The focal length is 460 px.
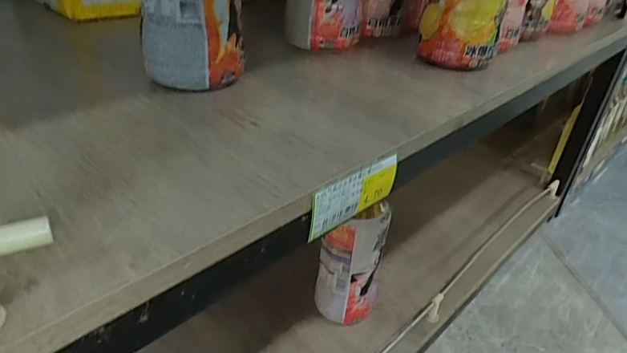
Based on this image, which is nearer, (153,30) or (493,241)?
(153,30)

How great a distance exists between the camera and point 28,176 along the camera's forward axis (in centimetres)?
25.4

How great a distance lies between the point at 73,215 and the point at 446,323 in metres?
0.576

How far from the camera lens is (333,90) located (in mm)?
383

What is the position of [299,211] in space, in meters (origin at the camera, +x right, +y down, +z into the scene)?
(-0.008, 0.020, 0.263)

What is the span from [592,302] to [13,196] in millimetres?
839

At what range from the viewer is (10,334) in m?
0.169

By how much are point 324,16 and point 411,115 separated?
0.567 feet

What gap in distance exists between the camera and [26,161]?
0.266m

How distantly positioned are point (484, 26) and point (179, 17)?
11.38 inches

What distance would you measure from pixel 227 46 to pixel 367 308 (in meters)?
0.398

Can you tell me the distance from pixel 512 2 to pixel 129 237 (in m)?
0.449

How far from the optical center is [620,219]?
38.43 inches

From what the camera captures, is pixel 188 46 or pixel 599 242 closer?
pixel 188 46

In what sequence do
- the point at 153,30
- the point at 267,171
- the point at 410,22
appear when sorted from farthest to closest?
the point at 410,22 > the point at 153,30 > the point at 267,171

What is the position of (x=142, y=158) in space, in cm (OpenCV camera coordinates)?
(-10.3, -1.1, 27.5)

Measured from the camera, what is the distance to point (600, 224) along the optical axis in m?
0.958

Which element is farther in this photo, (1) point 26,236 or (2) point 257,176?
(2) point 257,176

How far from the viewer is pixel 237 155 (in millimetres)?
284

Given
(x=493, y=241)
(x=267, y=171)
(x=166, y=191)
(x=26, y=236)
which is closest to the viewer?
(x=26, y=236)

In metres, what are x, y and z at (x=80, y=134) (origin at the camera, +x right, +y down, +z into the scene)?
(-0.151, -0.027, 0.296)

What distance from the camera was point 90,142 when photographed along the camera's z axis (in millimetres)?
287

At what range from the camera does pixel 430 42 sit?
45.4cm
